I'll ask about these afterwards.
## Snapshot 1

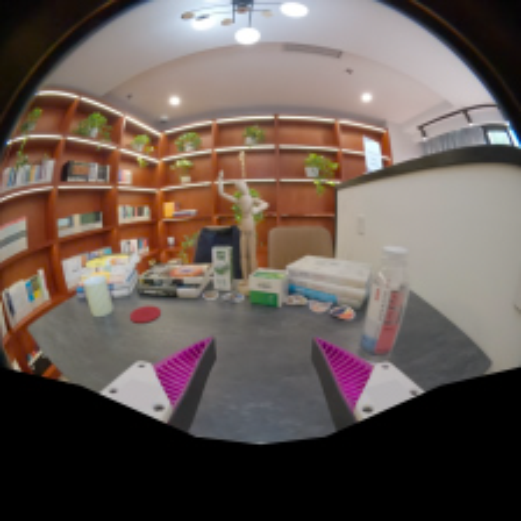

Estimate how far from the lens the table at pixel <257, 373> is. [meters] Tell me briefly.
Looks like 0.27 meters.

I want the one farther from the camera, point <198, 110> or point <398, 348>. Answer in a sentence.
Point <198, 110> is further away.

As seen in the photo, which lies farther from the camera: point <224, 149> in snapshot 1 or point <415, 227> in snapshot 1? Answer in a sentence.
That would be point <224, 149> in snapshot 1.

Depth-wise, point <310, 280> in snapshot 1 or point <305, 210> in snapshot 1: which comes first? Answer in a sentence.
Point <310, 280> in snapshot 1 sits closer.

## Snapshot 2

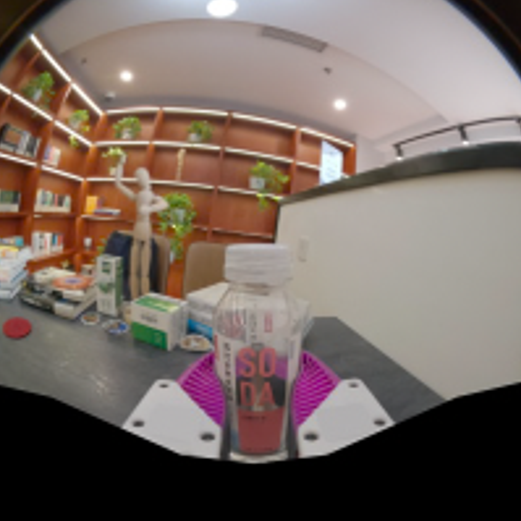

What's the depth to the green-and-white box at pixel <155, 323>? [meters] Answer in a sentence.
The camera is 0.35 meters from the green-and-white box at pixel <155, 323>.

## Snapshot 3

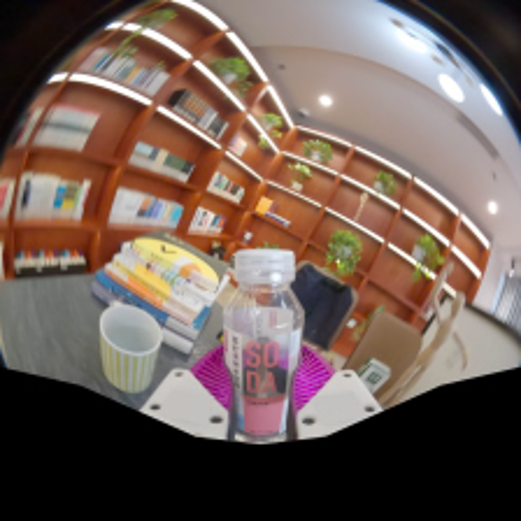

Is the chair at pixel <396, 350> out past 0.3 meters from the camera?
Yes

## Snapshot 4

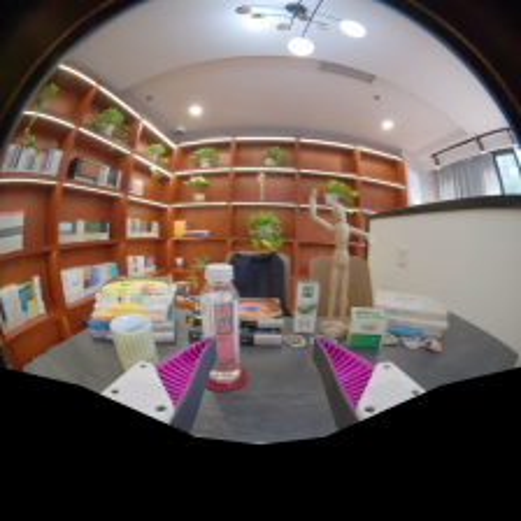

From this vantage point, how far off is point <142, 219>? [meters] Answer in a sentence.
The camera is 2.12 meters from point <142, 219>.

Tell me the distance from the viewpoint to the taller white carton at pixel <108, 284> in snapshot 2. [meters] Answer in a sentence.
It's roughly 0.41 meters from the lens.

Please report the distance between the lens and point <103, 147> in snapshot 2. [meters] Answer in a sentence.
The camera is 1.99 meters from point <103, 147> in snapshot 2.

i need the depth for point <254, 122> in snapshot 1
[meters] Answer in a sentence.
It's 2.20 meters away.

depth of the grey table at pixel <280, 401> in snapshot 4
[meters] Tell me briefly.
0.24 meters.

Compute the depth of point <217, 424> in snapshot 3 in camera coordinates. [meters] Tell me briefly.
0.06 meters or so.

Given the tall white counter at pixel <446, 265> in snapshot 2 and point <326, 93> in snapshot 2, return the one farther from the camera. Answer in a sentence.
It would be point <326, 93> in snapshot 2.

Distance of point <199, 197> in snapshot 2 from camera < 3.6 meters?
Yes

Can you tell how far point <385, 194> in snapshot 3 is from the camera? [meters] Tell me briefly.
About 1.83 meters.

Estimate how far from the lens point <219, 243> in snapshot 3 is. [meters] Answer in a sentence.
Point <219, 243> in snapshot 3 sits about 2.60 meters away.

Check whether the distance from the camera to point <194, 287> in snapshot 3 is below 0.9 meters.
Yes

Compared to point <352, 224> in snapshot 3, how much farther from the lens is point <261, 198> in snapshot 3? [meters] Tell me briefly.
Just about 0.38 meters.

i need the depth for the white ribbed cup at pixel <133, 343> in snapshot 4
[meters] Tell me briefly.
0.25 meters.

